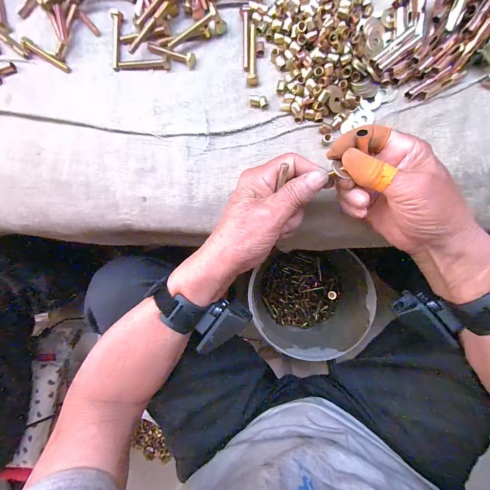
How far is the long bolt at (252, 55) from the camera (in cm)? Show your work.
Edge pixels: (252, 23), (252, 86)
Real size ≈ 7.3 cm
Size in pixels = 86 − 23 = 63 px
Focal length ≈ 250 px
Distance = focal length × real size / size in pixels = 250 × 7.3 / 63 = 29.0 cm
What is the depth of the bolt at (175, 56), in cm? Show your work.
Edge pixels: (148, 43), (195, 64)
Real size ≈ 6.2 cm
Size in pixels = √((195 − 148)² + (64 − 43)²) = 51 px
Distance = focal length × real size / size in pixels = 250 × 6.2 / 51 = 30.4 cm
